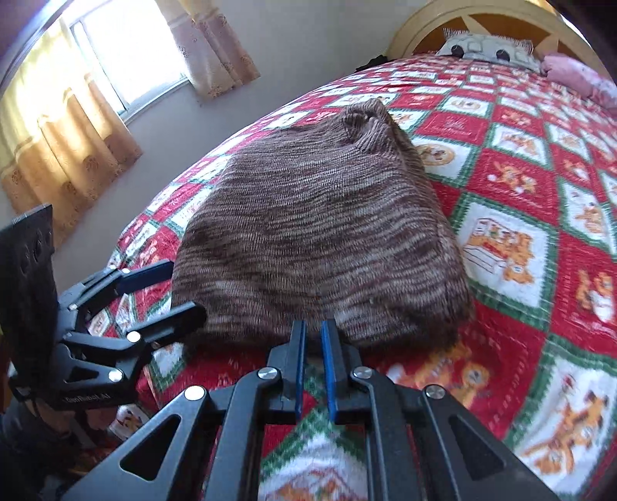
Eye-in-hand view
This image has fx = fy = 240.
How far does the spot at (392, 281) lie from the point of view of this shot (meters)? Maybe 0.100 meters.
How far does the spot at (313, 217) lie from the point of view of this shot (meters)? Maybe 0.137 meters.
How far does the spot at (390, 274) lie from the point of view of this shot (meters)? Maybe 0.102 meters.
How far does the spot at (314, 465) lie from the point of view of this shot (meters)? Maybe 0.079 meters.
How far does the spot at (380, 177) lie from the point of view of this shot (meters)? Maybe 0.128 meters.
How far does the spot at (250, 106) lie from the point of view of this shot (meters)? Maybe 1.180 meters.
